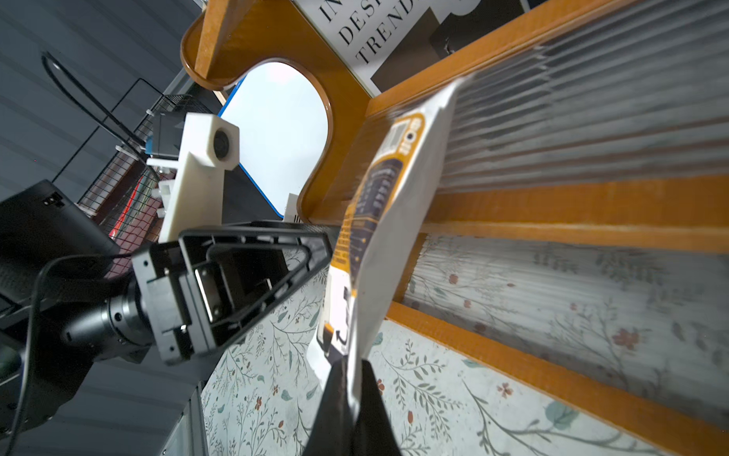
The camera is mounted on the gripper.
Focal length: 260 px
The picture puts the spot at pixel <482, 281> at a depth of 11 inches.
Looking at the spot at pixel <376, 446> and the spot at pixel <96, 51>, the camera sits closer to the spot at pixel <376, 446>.
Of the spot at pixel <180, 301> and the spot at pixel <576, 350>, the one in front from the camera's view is the spot at pixel <180, 301>.
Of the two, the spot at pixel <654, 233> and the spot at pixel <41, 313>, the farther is the spot at pixel <41, 313>.
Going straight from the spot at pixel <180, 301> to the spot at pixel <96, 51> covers 26 inches.
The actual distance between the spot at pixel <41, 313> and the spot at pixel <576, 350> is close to 14 inches.
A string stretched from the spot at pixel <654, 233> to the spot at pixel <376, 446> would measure 4 inches.
